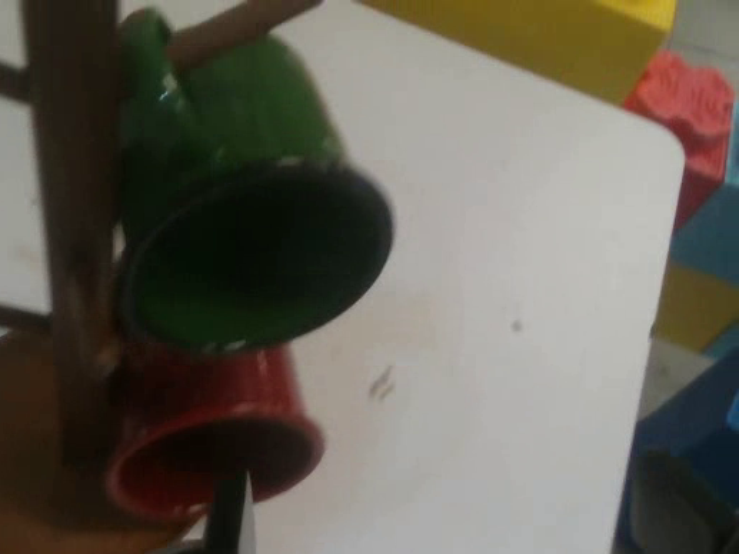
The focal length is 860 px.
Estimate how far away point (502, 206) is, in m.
0.606
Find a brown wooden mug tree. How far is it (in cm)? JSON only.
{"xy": [26, 421], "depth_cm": 45.0}
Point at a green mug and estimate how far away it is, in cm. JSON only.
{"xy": [258, 236], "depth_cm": 32.2}
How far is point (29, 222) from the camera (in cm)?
53.5
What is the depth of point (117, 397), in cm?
37.6
